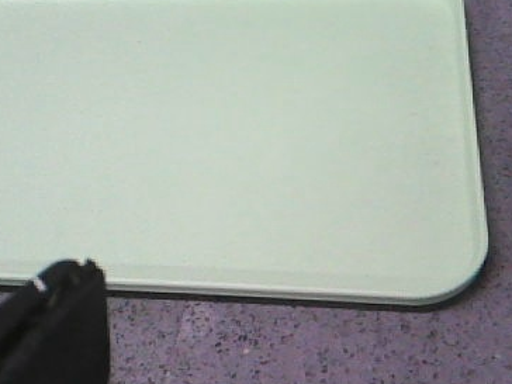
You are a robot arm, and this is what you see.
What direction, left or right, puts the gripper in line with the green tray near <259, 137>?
left
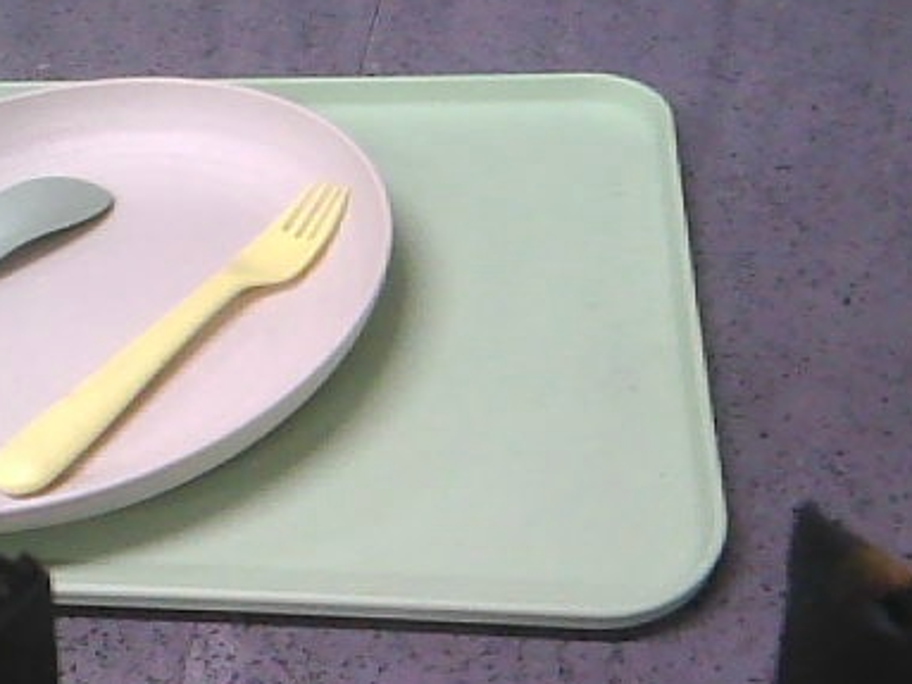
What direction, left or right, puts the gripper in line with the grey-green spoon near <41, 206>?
left
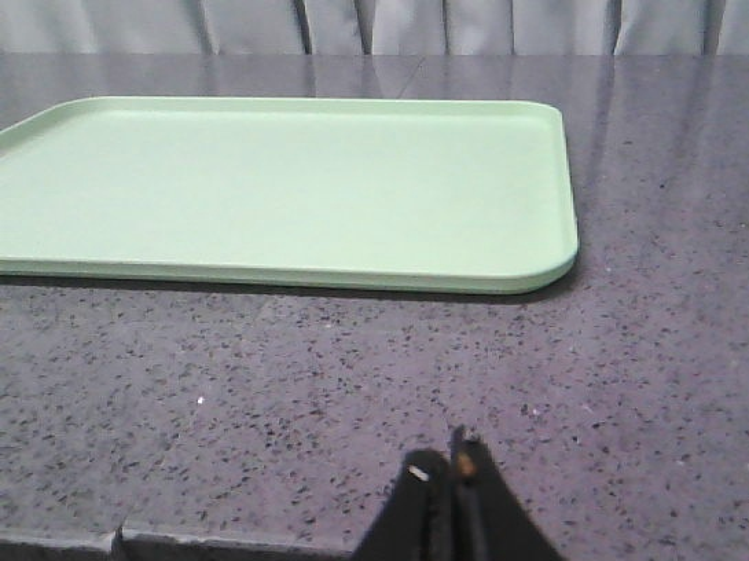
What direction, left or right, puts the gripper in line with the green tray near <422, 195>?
left
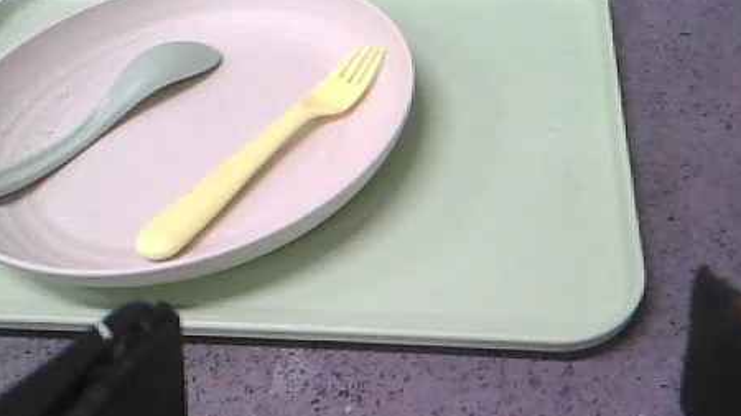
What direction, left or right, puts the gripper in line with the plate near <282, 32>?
left
